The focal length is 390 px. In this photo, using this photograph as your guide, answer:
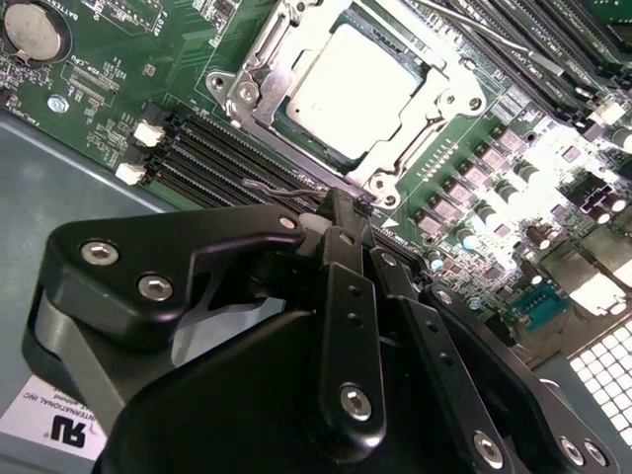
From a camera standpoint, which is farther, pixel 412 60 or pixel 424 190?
pixel 424 190

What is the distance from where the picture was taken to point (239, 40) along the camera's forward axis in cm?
15.4

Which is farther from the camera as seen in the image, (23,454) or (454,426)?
(23,454)

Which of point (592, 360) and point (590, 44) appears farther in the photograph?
point (592, 360)

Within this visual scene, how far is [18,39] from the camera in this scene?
148 millimetres

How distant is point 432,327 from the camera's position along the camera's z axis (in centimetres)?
9.5

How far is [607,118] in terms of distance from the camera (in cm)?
15.2

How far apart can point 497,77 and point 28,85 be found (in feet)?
0.64

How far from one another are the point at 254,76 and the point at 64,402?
128mm

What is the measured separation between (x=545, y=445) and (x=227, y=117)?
0.509 feet

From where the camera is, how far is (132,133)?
172mm

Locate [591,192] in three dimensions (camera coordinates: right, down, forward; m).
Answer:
(0.126, -0.020, 0.177)

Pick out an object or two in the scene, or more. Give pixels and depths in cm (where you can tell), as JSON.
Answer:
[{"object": "cpu cover", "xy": [259, 91], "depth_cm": 15.8}, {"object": "thin wire locking lever", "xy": [276, 193]}, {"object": "coin battery", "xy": [36, 30], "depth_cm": 14.7}]

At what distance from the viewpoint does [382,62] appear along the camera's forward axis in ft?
0.50

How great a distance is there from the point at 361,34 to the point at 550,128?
0.314 feet

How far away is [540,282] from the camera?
0.21 m

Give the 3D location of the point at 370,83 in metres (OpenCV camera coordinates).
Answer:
(0.022, -0.060, 0.155)

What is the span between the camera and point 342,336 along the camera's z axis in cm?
7.7
